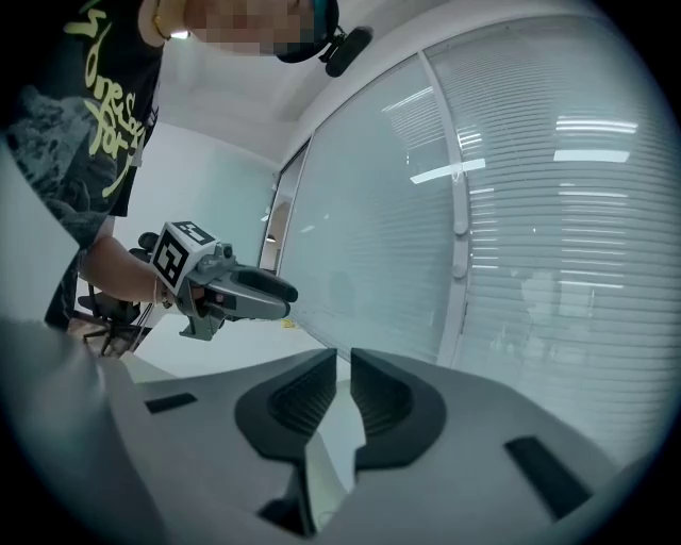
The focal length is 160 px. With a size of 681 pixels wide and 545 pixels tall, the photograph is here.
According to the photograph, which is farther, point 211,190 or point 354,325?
point 211,190

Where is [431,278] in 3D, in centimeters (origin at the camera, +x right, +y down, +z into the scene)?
(21.4, 2.2, 34.7)

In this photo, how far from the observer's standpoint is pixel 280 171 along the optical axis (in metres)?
1.677

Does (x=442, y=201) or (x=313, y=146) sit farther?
(x=313, y=146)

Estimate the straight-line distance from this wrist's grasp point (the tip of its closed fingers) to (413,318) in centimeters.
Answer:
33.6

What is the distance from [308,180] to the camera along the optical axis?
3.114 ft

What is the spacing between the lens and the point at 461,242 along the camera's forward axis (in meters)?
0.297

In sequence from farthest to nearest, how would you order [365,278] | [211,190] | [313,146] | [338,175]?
[211,190] > [313,146] > [338,175] > [365,278]

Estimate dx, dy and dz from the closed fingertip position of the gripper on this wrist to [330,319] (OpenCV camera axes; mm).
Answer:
(-32, 152, 522)

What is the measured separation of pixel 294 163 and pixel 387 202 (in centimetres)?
145.8

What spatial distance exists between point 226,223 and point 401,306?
5.779ft

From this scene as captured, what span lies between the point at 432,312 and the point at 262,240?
1.726m

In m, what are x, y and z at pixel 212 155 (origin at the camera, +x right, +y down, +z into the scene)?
(-1.365, -1.207, 1.232)

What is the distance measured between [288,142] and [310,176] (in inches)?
54.80

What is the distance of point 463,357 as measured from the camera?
261mm

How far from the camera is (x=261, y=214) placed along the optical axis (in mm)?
1610

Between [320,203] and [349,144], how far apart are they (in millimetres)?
336

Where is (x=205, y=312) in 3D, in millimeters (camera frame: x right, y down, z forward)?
(-142, 46, 139)

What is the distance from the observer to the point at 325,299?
0.668 metres

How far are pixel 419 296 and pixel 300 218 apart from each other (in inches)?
31.56

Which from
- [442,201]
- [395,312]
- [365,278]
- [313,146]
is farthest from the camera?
[313,146]

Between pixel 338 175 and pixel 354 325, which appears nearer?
pixel 354 325

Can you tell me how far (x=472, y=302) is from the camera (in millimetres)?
265

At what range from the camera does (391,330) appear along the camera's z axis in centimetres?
42.0

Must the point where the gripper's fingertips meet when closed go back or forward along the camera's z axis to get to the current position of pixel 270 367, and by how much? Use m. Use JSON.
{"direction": "back", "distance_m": 0.032}

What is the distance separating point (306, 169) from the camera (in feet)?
3.286

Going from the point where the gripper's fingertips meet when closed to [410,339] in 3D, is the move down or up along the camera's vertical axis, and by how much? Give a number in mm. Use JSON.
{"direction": "down", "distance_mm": 126}
